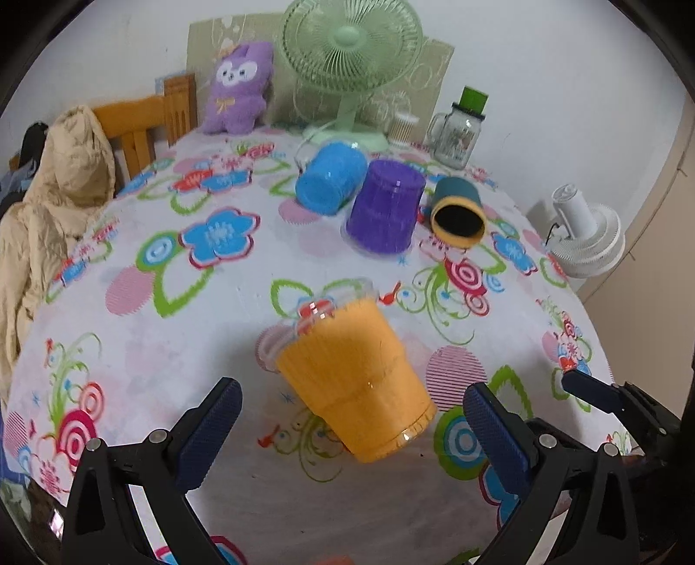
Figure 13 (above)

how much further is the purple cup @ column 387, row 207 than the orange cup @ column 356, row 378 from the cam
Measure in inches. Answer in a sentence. The distance from the camera to the purple cup @ column 387, row 207 exceeds that to the orange cup @ column 356, row 378 by 4.0 inches.
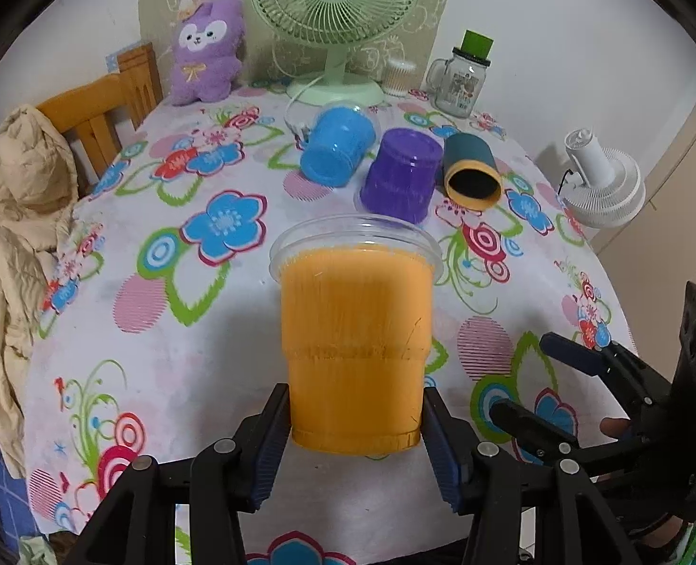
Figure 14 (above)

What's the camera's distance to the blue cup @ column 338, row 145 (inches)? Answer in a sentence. From where the picture was taken, the blue cup @ column 338, row 145 is about 10.0 inches away.
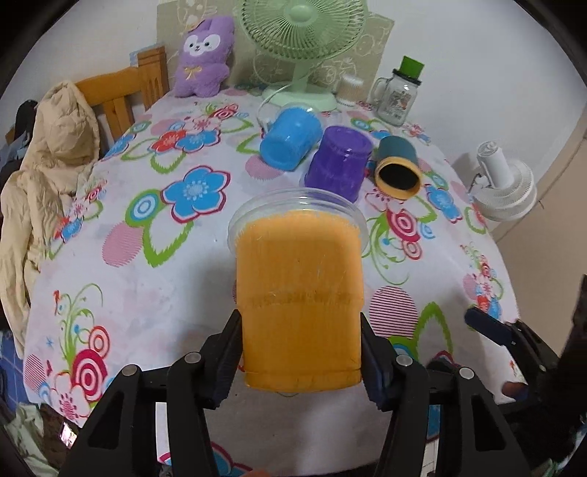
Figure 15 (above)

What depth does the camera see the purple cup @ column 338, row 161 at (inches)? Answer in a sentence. Along the camera's viewing axis, the purple cup @ column 338, row 161 is 8.1 inches out.
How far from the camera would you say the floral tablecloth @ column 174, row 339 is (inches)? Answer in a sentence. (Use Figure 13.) Relative to the camera, the floral tablecloth @ column 174, row 339 sits at a depth of 6.5 inches.
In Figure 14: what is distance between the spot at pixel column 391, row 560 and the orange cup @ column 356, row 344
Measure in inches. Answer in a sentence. The estimated distance from the orange cup @ column 356, row 344 to the spot at pixel column 391, row 560 is 6.4 inches.
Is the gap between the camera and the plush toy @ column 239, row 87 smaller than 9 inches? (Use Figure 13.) No.
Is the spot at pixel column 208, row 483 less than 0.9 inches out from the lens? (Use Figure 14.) No.
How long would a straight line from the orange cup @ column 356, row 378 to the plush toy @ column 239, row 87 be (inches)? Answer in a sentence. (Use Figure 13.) The distance from the orange cup @ column 356, row 378 to the plush toy @ column 239, row 87 is 21.7 inches.
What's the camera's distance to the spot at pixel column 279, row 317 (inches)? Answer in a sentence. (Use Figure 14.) The distance between the camera and the spot at pixel column 279, row 317 comes out to 8.2 inches.
